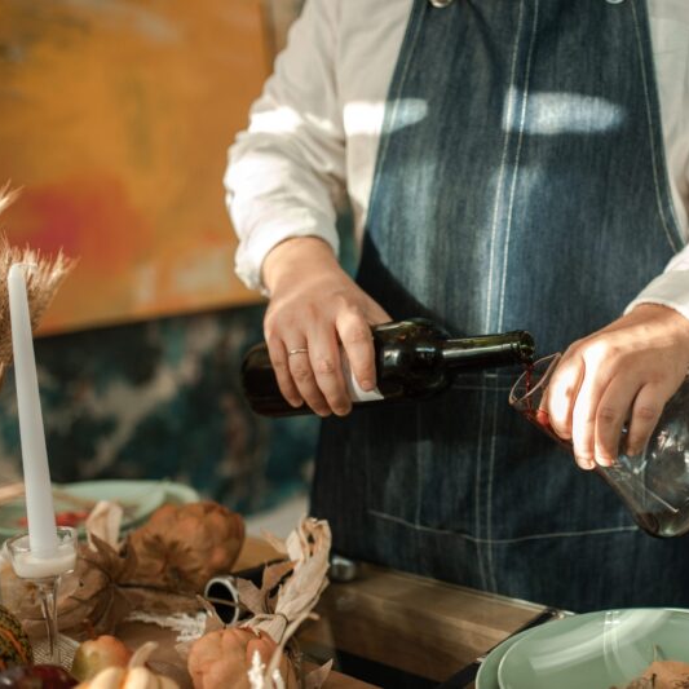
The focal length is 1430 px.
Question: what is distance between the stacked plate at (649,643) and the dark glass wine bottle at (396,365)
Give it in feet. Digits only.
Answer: 1.4

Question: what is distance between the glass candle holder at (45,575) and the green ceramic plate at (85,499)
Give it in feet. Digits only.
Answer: 2.0

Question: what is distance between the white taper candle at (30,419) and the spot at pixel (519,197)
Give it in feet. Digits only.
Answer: 2.2

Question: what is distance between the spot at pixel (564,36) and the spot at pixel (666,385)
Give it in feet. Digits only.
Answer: 1.7

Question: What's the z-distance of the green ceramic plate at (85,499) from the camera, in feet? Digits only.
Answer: 5.7

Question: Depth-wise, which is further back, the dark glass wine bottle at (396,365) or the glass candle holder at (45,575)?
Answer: dark glass wine bottle

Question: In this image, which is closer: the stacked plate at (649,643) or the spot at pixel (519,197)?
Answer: stacked plate at (649,643)

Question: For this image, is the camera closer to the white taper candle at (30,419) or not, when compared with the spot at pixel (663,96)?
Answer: Yes.

